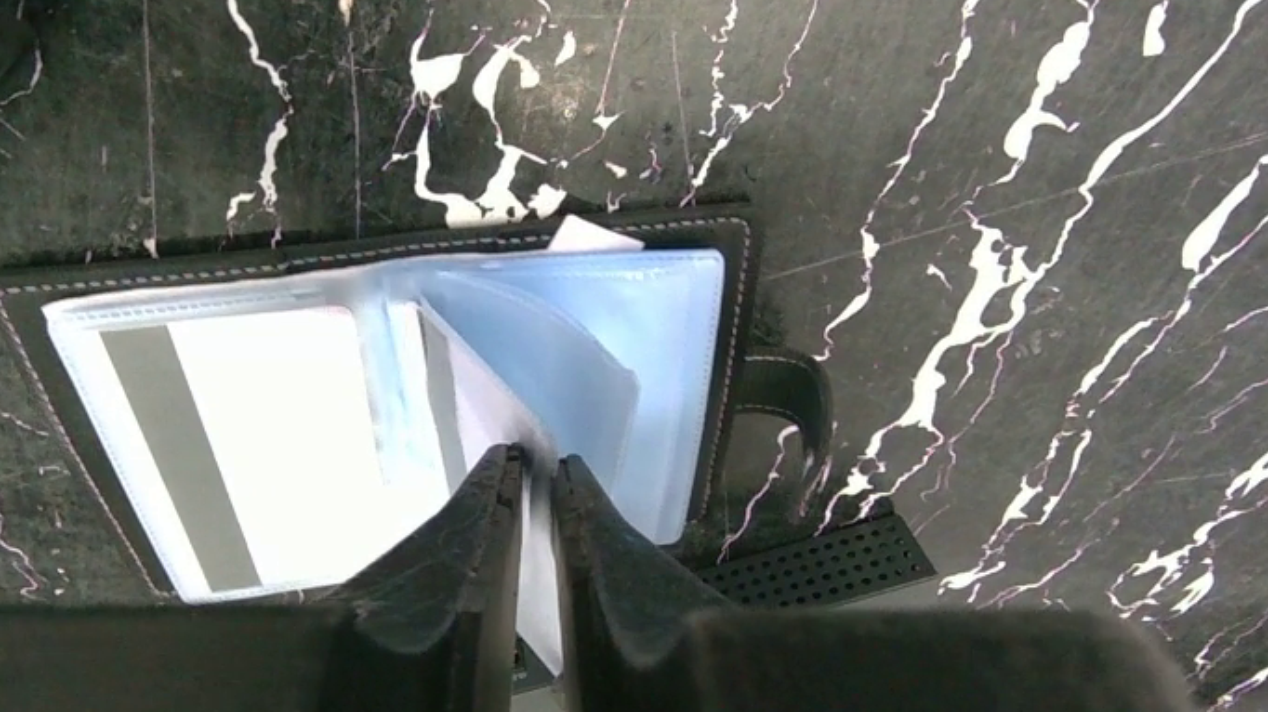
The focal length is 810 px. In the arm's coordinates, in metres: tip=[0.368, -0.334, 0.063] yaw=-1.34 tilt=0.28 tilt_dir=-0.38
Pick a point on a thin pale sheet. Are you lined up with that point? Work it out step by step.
Thin pale sheet: at (489, 413)
Where the gripper would land: (522, 415)
Offset right in the picture ≈ -0.006 m
Offset up in the picture ≈ 0.002 m
Picture right, in the arm's axes = (cos(yaw), sin(yaw)) = (cos(-1.34), sin(-1.34)) = (0.229, -0.973)
Picture up, in the arm's axes = (-sin(yaw), cos(yaw)) = (0.973, 0.229)
Move = offset right · picture right + offset up · picture up = -0.006 · (0.229, -0.973) + 0.002 · (0.973, 0.229) = (0.001, 0.006) m
Goal = tip + move = (0.368, -0.334) + (0.001, 0.006) = (0.369, -0.328) m
Distance to move = √(0.001² + 0.006²) = 0.006 m
Lined up (within 0.02 m)? 0.006 < 0.02, so yes
